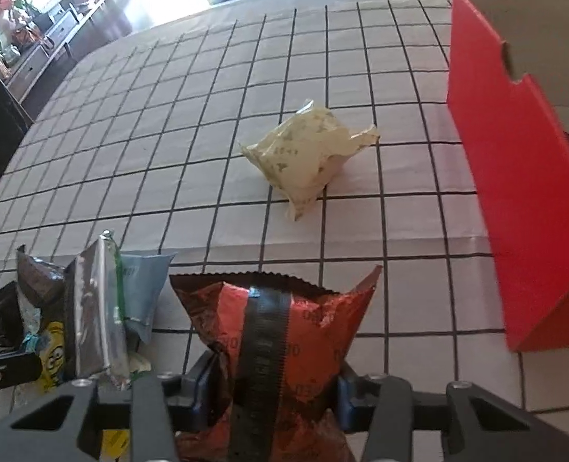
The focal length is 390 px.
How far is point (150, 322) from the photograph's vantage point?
23.0 cm

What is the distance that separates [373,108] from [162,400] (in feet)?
0.93

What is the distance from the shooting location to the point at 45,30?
88.06 inches

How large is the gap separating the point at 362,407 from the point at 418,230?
16.3 cm

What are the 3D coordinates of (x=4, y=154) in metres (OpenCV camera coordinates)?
(-0.809, -0.245, 0.898)

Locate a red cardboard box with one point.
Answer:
(525,186)

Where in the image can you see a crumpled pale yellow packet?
[307, 155]

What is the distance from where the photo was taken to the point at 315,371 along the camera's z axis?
0.350ft

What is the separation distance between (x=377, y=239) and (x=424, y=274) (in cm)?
3.7

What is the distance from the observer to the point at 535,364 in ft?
0.56

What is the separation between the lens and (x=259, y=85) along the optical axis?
13.98 inches

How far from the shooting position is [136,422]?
0.07 m

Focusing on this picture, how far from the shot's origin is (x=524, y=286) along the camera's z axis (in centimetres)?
15.9

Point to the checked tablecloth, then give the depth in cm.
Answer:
(188, 124), 34.7 cm

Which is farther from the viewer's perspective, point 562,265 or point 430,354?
point 430,354

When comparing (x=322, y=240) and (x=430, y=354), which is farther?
(x=322, y=240)

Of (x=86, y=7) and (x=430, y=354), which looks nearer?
(x=430, y=354)

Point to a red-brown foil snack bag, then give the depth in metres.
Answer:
(281, 326), 0.109 metres

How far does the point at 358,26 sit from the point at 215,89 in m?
0.17

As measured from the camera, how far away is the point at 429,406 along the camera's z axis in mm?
81

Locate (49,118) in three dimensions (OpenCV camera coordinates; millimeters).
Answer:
(-323, -165, 452)
